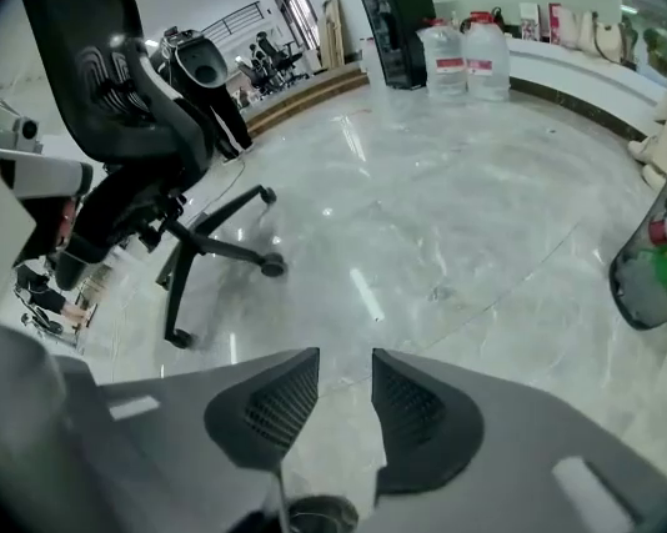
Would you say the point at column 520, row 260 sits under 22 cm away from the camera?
no
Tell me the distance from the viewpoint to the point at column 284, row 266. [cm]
53.0
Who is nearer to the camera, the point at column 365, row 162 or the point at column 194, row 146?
point at column 194, row 146
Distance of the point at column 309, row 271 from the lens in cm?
48.6
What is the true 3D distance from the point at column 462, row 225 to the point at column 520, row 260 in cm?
15.2
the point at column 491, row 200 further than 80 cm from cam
no
